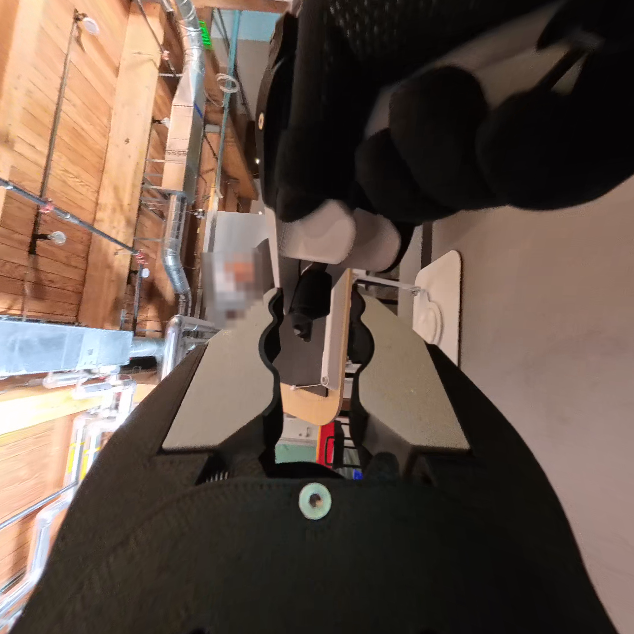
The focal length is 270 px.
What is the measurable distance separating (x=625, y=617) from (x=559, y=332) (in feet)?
0.579

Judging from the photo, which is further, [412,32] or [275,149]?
[275,149]

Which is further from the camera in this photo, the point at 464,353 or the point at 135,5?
the point at 135,5

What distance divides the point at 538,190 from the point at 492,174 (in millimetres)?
12

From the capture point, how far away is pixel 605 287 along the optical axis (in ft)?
0.603

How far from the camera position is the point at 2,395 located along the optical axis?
6.012 ft

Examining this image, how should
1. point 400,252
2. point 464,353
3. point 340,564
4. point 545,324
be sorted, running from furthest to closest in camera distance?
1. point 464,353
2. point 545,324
3. point 400,252
4. point 340,564

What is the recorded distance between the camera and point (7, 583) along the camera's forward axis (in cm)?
236.9

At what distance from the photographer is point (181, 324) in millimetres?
3096

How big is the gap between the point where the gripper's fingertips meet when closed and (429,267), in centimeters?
38.2

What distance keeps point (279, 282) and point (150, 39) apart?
4.935 meters

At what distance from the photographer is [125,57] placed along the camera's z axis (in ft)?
10.414

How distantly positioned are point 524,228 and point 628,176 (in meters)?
0.241

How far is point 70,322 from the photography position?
2779mm

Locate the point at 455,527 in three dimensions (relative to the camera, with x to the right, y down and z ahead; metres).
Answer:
(0.024, 0.036, 0.046)

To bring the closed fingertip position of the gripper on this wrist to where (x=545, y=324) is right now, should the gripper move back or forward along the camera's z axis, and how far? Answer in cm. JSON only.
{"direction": "forward", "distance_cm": 7.8}

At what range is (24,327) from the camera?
1.565 metres

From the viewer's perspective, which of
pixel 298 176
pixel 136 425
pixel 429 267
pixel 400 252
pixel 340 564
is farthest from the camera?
pixel 429 267

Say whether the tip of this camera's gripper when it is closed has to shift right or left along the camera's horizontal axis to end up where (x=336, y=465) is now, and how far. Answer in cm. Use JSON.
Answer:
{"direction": "right", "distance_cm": 13.9}

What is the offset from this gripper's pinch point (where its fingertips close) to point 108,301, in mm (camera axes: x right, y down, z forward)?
(-2249, -147, 2722)

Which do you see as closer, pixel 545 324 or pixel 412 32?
pixel 412 32

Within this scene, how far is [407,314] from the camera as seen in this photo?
57.5cm

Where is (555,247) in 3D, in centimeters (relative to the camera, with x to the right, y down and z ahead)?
(20.2, -5.9, 22.5)

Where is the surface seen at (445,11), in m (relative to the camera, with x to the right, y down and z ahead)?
(0.031, -0.072, 0.063)

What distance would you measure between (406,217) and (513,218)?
10.16 inches

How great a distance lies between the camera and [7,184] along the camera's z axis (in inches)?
64.81

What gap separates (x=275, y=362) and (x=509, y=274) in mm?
383
